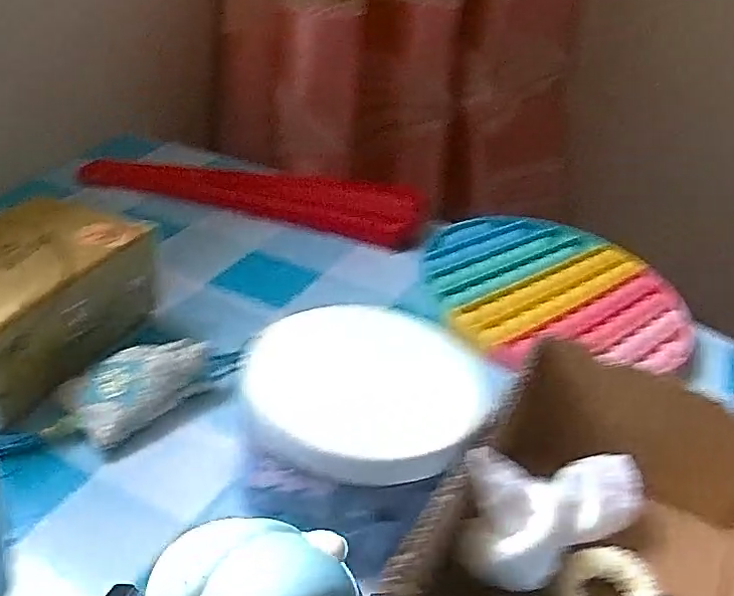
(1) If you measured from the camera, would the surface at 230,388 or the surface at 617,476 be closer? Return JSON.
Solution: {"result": "surface at 617,476"}
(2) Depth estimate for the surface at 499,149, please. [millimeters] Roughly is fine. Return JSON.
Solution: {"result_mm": 974}
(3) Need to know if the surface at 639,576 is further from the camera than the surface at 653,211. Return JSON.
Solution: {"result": false}
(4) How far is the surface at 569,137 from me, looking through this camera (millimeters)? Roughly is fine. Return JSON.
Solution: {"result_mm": 1189}
